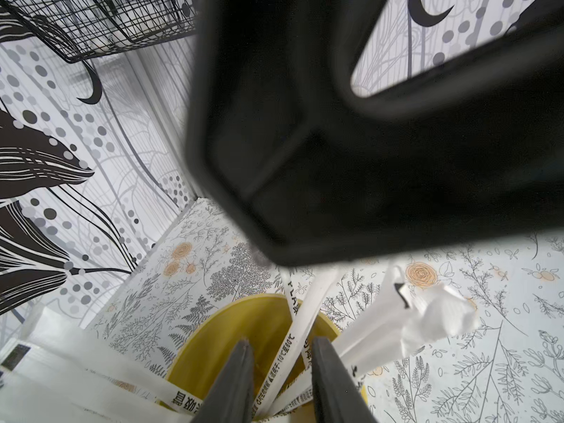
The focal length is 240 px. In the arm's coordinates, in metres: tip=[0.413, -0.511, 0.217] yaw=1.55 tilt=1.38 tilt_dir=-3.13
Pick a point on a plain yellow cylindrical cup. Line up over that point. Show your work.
Plain yellow cylindrical cup: at (255, 319)
Spot straight below the gripper: (302, 406)
Offset right in the picture: about -0.030 m
Offset up in the picture: about 0.048 m
Picture right, in the arm's axes = (cos(yaw), sin(yaw)) = (cos(1.55), sin(1.55)) = (0.021, 1.000)
Picture up, in the arm's axes = (-sin(yaw), cos(yaw)) = (-1.000, 0.021)
Move = offset right * picture right + offset up * picture up = -0.030 * (0.021, 1.000) + 0.048 * (-1.000, 0.021) = (-0.049, -0.029) m
Goal = tip + move = (0.413, -0.511) + (-0.049, -0.029) = (0.364, -0.540) m
Distance to move = sqrt((-0.049)^2 + (-0.029)^2) = 0.057 m
Lined up before the move (within 0.02 m)? 0.057 >= 0.02, so no
